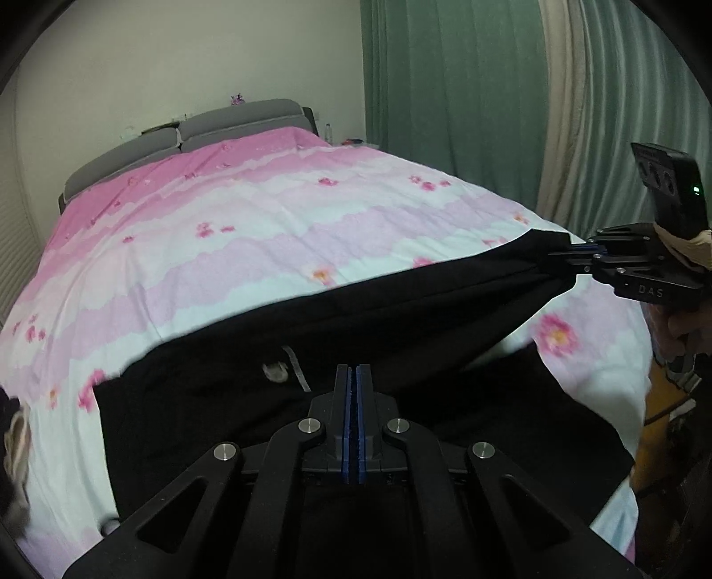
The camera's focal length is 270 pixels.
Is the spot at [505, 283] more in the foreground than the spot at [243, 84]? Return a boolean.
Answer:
true
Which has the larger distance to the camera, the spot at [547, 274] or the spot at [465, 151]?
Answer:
the spot at [465, 151]
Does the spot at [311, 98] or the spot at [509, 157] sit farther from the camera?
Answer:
the spot at [311, 98]
